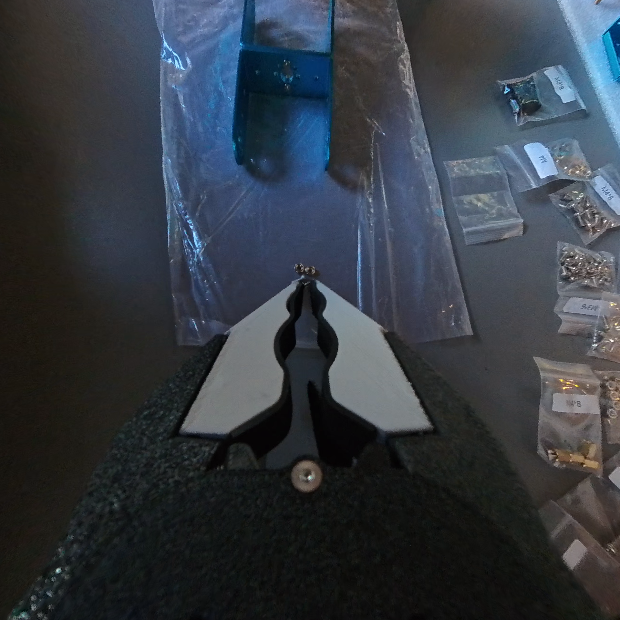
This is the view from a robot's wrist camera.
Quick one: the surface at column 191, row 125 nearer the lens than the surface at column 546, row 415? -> no
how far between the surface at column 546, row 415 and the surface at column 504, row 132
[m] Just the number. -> 0.189
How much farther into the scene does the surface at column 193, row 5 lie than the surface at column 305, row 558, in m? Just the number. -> 0.145
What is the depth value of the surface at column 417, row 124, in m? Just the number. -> 0.181
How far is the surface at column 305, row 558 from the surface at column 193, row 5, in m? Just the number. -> 0.308
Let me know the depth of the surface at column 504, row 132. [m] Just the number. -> 0.184
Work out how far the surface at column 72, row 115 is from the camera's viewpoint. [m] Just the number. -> 0.167
